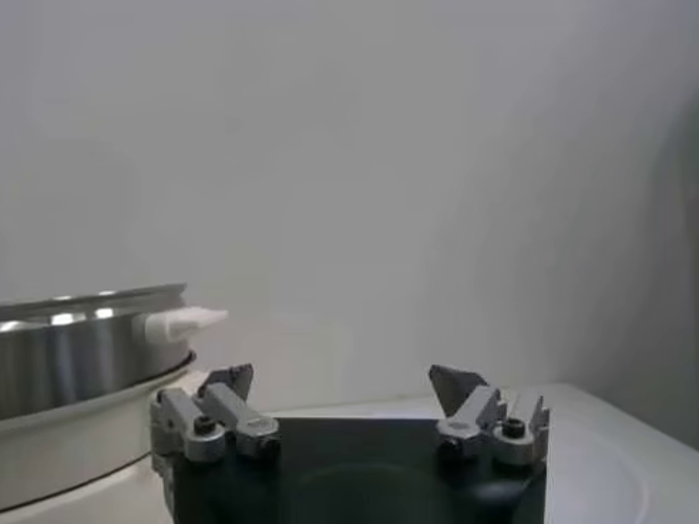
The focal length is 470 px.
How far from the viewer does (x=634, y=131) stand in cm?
74.8

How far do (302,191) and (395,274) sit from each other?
0.607 feet

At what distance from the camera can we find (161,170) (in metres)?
0.637

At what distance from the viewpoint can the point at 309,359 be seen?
0.696 metres

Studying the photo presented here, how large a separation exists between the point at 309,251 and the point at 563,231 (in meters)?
0.396

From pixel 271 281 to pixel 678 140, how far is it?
67.2cm

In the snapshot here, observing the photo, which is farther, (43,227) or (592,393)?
(592,393)

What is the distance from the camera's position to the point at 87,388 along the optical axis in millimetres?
321

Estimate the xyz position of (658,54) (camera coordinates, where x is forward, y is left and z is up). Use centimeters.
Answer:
(74.4, -47.4, 31.9)

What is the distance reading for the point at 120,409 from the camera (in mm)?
345

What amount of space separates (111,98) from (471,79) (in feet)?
1.689

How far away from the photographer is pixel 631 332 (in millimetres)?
770

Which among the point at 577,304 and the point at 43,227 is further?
the point at 577,304

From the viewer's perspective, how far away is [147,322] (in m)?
0.364

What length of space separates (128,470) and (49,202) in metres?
0.429

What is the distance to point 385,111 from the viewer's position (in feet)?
2.247

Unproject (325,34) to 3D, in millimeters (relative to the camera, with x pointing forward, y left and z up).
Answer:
(657, 35, 321)

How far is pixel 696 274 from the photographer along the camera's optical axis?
0.779 metres

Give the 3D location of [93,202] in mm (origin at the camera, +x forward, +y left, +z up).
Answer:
(624, 356, 82)

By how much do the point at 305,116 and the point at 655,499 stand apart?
22.77 inches

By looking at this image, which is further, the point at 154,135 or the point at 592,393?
the point at 592,393
